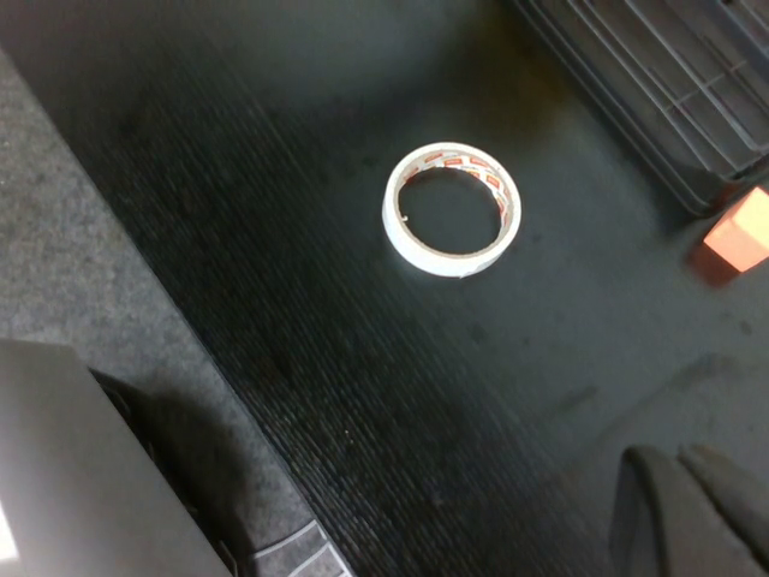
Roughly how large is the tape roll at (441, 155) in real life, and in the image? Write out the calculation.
Actual size ≈ 9.4 cm
Opposite edges: (401, 160), (498, 257)
Size in the image = √((498 − 401)² + (257 − 160)²) = 137 px
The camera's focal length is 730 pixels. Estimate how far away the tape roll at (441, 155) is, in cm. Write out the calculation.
Depth = focal length × actual size / size in the image = 730 × 9.4 / 137 = 50.1 cm
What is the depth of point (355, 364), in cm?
46.8
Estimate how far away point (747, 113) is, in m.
0.559
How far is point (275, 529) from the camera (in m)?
1.086
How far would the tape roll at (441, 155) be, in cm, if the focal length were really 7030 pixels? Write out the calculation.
Depth = focal length × actual size / size in the image = 7030 × 9.4 / 137 = 482.4 cm
